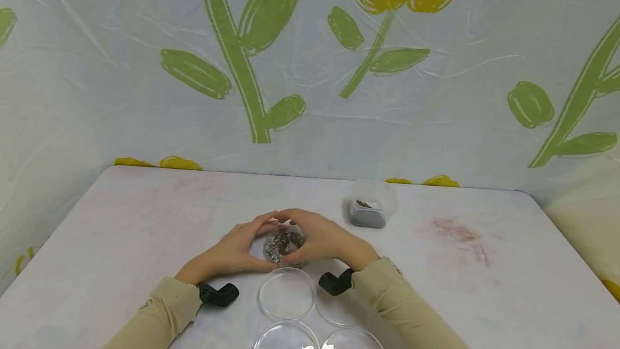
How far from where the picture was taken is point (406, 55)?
476 millimetres

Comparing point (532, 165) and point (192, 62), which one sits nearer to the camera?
point (192, 62)

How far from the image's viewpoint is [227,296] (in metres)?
0.439

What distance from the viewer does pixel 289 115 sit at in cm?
55.8

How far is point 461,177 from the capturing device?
0.700m

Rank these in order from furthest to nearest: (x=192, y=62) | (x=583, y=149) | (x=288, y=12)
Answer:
(x=583, y=149) > (x=192, y=62) > (x=288, y=12)

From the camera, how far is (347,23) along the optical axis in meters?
0.437

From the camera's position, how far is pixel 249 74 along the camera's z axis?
1.670ft

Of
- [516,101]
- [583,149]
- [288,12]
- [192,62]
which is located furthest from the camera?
[583,149]

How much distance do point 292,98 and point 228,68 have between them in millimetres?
121

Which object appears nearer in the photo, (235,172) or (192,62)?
(192,62)

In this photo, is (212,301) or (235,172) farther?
(235,172)

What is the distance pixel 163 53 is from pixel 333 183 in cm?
43.7

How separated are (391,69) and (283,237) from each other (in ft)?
1.247

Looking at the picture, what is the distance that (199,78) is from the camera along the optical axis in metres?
0.504

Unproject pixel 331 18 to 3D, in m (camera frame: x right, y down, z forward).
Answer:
(0.032, -0.252, 0.433)

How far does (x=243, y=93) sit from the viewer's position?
0.534 meters

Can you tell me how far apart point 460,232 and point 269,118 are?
18.36 inches

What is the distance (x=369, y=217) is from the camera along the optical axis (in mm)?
610

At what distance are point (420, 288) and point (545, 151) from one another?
0.422 metres

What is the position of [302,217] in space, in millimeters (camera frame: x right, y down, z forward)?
(-13, 76, 482)

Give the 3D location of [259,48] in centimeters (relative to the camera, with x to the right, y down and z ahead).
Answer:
(-8.2, -22.4, 47.4)

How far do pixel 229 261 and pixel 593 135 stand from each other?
731mm
